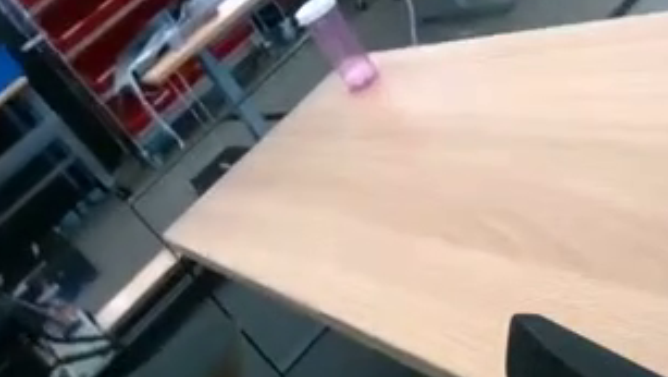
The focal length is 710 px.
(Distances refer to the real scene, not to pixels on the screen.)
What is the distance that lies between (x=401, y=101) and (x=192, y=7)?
8.046 feet

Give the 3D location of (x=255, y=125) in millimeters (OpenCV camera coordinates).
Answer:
(-343, -271, 3063)

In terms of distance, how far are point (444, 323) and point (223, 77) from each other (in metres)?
2.758

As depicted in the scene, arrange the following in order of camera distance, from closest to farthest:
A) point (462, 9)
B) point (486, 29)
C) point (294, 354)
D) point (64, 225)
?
point (294, 354) → point (486, 29) → point (462, 9) → point (64, 225)

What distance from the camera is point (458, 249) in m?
0.266

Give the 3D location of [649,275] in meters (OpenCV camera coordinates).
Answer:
(0.090, 0.025, 0.204)

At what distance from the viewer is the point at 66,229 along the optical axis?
390.9 centimetres

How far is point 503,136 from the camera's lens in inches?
12.33

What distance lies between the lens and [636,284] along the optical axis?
203 millimetres

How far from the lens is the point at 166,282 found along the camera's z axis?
2.469 feet

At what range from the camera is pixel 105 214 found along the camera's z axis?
4041mm

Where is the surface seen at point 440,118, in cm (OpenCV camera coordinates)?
(5.4, -3.5, 36.6)

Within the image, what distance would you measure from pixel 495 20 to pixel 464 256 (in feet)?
10.015

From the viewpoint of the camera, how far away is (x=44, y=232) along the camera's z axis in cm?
377.6

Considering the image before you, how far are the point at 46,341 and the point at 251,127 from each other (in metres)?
2.424

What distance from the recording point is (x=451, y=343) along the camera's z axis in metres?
0.228

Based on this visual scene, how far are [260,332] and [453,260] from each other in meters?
0.367

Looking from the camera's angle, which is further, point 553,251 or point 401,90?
point 401,90

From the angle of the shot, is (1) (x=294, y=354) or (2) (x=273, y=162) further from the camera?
(1) (x=294, y=354)

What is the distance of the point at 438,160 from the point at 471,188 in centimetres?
3.9

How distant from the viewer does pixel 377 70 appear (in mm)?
479

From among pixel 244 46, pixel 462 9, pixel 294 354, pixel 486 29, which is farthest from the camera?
pixel 244 46

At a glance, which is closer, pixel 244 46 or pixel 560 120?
pixel 560 120
